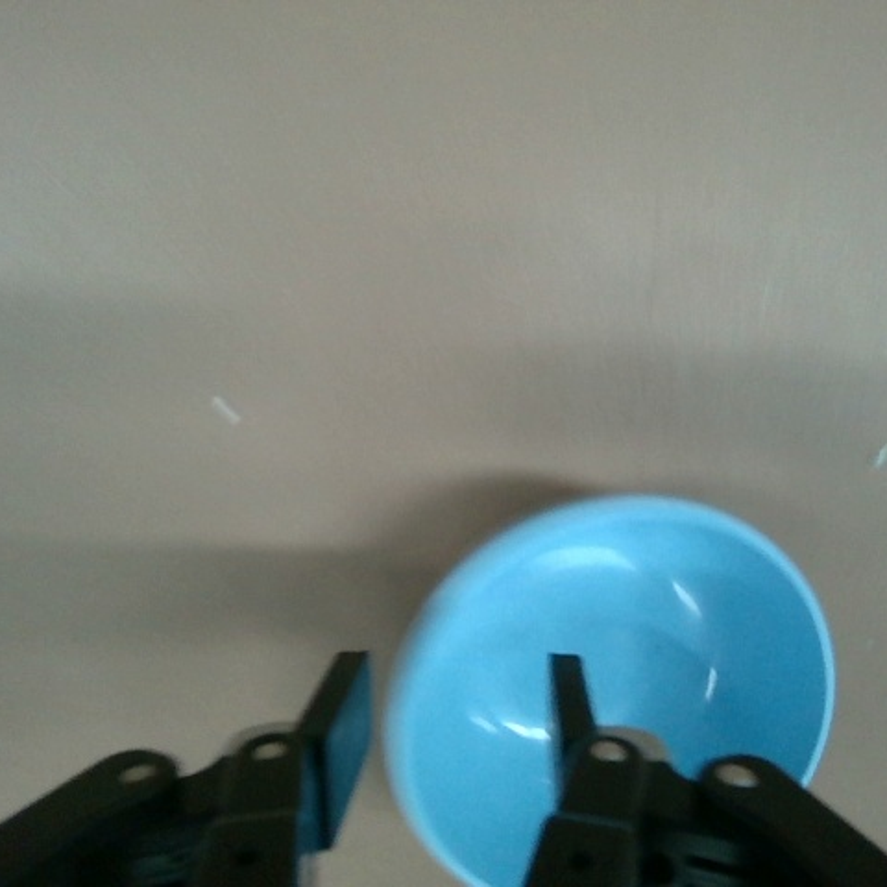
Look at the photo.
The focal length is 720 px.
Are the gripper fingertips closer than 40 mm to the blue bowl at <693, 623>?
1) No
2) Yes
1
